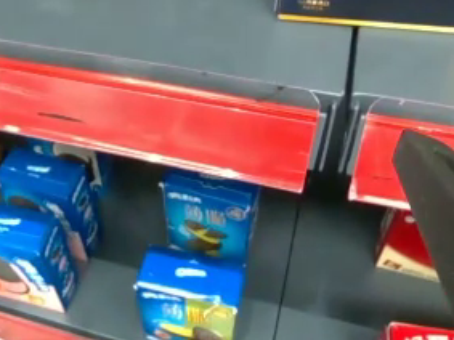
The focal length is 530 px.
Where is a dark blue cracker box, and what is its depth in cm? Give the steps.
Location: (188, 287)
Endpoints: (136, 289), (236, 312)
Span in the image = √((236 - 136)² + (312 - 289)²) = 103 px
Real span ≈ 9.4 cm
Depth = focal length × real span / span in the image = 530 × 9.4 / 103 = 48.4 cm
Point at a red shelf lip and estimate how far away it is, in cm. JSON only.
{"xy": [223, 135], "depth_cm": 25.9}
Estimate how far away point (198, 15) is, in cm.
29.0
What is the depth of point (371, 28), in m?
0.272
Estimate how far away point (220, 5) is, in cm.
29.4
